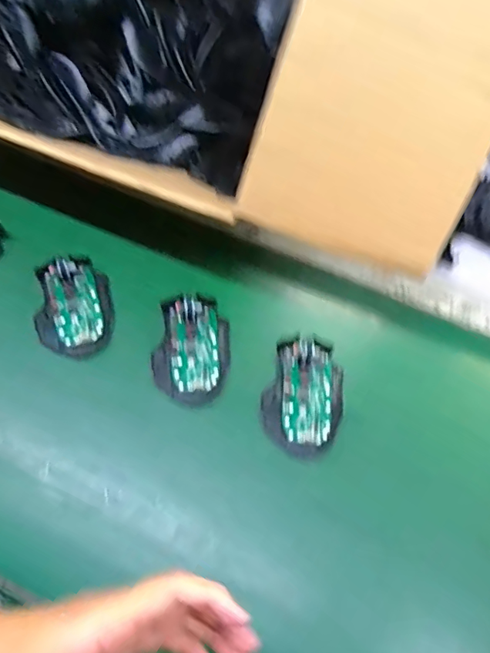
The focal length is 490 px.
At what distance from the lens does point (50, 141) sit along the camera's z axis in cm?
48.9

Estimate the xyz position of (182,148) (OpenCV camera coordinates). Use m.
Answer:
(-0.067, -0.193, 0.527)

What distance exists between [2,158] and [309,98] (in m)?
0.413

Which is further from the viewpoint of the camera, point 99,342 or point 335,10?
point 99,342

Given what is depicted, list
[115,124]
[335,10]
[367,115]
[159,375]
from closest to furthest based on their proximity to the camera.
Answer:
[335,10] < [367,115] < [159,375] < [115,124]

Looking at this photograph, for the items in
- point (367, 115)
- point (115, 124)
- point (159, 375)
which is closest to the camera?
point (367, 115)

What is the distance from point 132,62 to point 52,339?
0.981 feet

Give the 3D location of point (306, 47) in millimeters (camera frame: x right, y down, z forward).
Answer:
(46, -210, 365)

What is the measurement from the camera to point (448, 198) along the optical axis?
1.295 feet

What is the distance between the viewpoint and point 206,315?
0.487 metres

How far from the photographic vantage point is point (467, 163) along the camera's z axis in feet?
1.253

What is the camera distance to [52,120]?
50.2 cm

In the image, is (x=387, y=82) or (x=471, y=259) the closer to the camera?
(x=387, y=82)

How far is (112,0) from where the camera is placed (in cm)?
47.3

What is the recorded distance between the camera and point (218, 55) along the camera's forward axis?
1.574 feet

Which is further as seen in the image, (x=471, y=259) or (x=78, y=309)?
(x=471, y=259)

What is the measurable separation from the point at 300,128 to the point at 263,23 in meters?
0.139

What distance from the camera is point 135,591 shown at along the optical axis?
0.873 feet

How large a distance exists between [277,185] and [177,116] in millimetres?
178

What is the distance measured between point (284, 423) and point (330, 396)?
0.181ft

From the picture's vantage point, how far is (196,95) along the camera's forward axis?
50.3 centimetres

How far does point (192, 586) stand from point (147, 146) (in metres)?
0.430

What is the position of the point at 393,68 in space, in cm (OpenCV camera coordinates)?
(11.4, -19.7, 37.2)
